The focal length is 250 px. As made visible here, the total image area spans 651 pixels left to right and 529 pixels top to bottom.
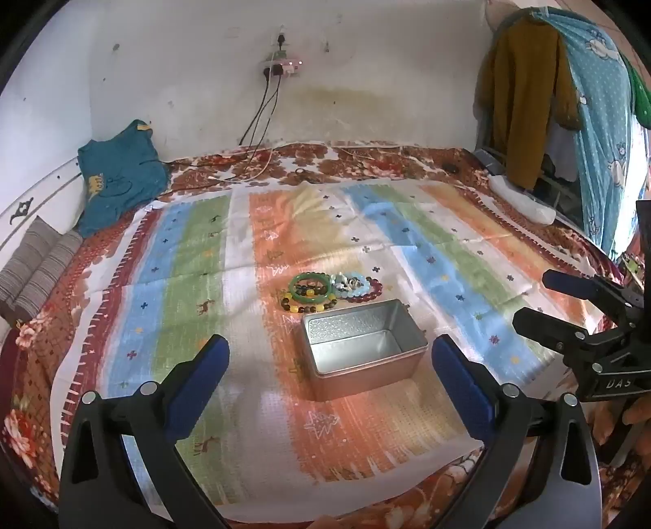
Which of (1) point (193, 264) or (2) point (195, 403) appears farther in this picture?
(1) point (193, 264)

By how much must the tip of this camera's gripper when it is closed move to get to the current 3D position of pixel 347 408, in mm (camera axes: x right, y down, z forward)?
(21, 136, 140)

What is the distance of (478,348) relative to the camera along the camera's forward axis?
1.131 ft

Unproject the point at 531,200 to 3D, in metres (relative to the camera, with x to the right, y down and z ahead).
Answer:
(0.911, -0.307, 0.830)

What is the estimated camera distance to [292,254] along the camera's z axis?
519mm

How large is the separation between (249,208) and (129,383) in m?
0.544

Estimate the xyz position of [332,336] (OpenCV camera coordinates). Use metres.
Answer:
(0.003, 0.097, 0.348)

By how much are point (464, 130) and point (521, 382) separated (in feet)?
4.639

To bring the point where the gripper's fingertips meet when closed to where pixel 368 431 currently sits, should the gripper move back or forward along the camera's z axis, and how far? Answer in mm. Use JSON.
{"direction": "forward", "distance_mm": 111}

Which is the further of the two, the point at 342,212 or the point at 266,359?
the point at 342,212

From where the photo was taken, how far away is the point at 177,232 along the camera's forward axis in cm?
55.9

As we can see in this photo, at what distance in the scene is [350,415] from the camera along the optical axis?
0.861ft

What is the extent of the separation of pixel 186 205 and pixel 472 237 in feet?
2.859

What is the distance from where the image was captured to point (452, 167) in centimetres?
107.6

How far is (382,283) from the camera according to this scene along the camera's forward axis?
1.530 feet

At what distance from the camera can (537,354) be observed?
1.050 feet

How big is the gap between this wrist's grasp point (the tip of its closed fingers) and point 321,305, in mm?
282

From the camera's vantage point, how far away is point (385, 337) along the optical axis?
14.28 inches

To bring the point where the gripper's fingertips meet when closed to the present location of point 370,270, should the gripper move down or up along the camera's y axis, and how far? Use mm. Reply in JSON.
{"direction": "up", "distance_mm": 30}

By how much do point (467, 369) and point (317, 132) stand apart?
3.879 ft

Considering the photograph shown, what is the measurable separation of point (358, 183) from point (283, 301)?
0.618 metres

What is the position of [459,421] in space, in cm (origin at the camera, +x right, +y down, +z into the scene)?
(16.3, 19.2, 24.0)

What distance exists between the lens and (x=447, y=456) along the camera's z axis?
199mm

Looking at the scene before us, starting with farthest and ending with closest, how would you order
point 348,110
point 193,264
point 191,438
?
point 348,110
point 193,264
point 191,438

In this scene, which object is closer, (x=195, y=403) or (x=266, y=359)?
(x=195, y=403)

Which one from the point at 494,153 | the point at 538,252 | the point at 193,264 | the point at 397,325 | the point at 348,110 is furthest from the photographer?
the point at 494,153

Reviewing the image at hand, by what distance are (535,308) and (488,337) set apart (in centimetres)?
19.6
